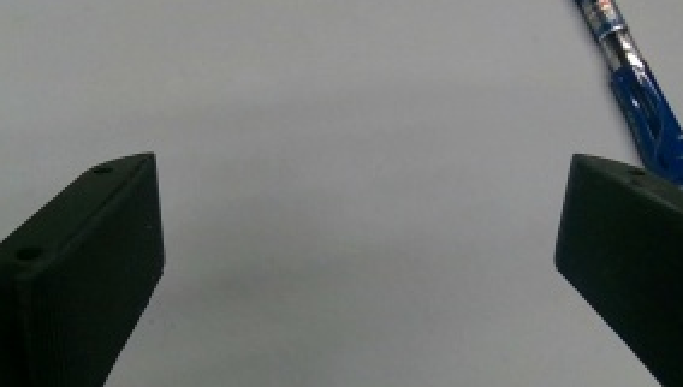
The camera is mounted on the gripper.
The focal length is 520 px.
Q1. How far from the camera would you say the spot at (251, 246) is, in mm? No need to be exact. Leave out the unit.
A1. 163

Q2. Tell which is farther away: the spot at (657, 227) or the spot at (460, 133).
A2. spot at (460, 133)

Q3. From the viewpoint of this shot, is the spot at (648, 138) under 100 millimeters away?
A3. nope

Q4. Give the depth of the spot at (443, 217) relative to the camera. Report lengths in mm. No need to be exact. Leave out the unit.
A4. 178

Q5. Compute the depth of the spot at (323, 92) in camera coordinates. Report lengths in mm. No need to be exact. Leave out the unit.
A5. 187

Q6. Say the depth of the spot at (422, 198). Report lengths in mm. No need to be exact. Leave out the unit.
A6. 179

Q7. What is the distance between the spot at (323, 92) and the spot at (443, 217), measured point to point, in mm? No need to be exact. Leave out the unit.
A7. 61

